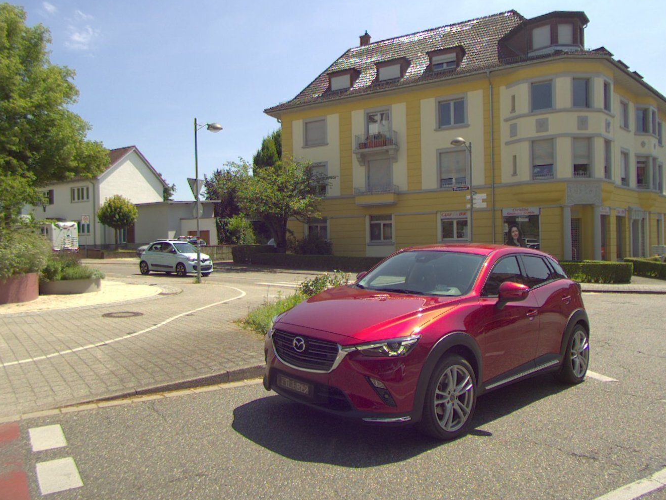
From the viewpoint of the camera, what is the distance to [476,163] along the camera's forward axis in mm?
29443

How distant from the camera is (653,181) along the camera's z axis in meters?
35.5

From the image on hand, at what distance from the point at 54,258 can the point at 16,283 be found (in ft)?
6.72

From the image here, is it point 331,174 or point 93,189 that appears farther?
point 93,189

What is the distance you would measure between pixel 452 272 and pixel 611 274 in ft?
61.0

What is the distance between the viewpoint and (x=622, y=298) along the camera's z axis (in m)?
14.6

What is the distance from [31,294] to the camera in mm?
11206

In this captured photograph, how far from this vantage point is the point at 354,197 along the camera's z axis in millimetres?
31692

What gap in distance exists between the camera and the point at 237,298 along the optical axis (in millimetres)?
11580

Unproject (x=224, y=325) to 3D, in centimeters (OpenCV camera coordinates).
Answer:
(-182, 120, 814)

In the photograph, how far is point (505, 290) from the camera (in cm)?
509

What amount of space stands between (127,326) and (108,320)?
0.58 metres

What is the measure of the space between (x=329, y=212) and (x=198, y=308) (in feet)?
78.7

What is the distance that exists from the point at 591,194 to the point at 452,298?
1042 inches

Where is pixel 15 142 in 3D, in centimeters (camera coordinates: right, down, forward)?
(-1476, -480, 2180)

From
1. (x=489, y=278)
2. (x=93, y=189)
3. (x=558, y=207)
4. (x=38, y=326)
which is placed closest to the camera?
(x=489, y=278)

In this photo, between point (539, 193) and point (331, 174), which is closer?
point (539, 193)

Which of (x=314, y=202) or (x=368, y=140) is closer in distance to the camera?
(x=368, y=140)

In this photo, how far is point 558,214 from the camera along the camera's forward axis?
27577 mm

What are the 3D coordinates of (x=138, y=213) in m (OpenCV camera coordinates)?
(-17.29, -3.11, 42.51)

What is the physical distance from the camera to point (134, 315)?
876 centimetres

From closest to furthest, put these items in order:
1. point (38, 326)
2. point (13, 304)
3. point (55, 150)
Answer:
point (38, 326), point (13, 304), point (55, 150)

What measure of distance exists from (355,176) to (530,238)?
36.4 feet
